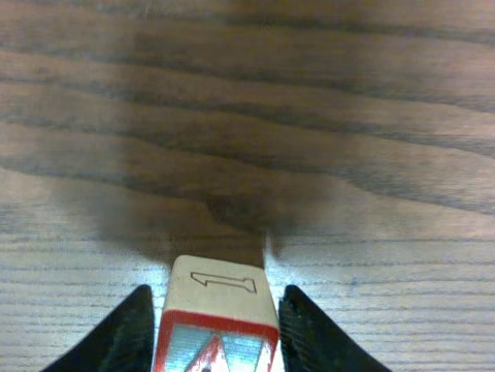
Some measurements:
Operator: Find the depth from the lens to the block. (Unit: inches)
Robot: 3 inches.
